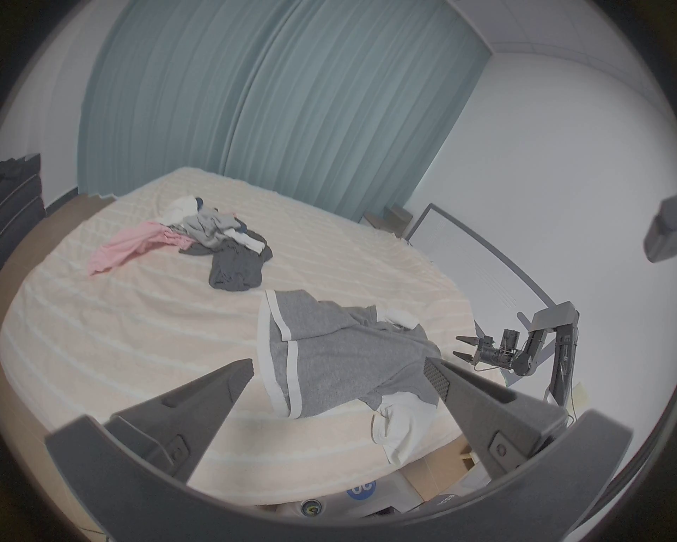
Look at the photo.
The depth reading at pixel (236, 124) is 97 centimeters.
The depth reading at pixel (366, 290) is 73 centimeters.
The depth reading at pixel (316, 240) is 90 centimeters.
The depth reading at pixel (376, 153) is 141 centimeters.
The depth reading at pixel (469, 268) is 108 centimeters.
